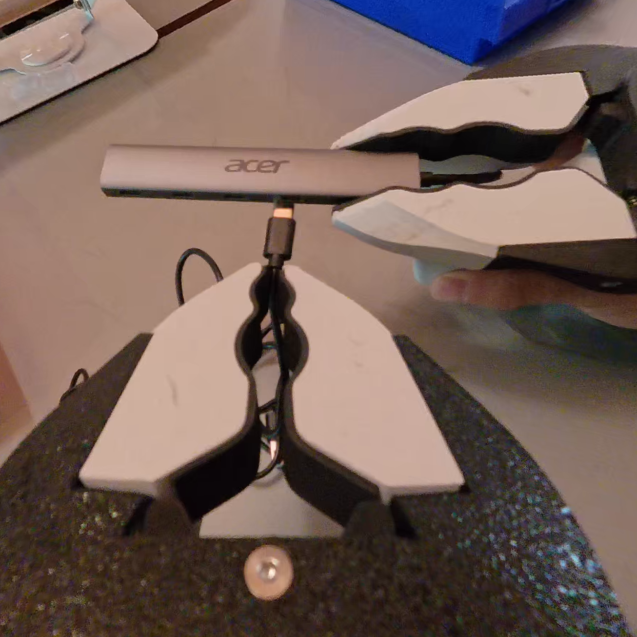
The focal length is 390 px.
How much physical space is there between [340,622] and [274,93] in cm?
39.2

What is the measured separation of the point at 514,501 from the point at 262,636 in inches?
1.68

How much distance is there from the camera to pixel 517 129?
147 mm

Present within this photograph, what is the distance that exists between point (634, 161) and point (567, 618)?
14.8 centimetres

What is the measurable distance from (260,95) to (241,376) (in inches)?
13.78

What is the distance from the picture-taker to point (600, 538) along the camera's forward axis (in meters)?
0.20

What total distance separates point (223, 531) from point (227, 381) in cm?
15.5

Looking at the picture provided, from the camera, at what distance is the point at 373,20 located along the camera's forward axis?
392 millimetres

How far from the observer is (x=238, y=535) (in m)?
0.20

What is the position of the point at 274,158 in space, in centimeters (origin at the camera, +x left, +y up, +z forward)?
(1.8, 6.1, 14.6)

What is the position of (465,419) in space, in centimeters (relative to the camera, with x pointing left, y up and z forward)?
(-2.6, -1.9, 7.9)

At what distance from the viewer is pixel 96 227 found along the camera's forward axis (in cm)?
29.1

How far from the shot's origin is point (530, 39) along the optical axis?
36.2cm

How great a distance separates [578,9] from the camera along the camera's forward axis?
0.38 metres

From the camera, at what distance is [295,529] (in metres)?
0.20

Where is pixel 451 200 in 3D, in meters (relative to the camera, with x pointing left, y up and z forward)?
(-0.043, 0.040, 0.137)

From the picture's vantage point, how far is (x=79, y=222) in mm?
293

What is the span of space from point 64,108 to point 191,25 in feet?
0.57
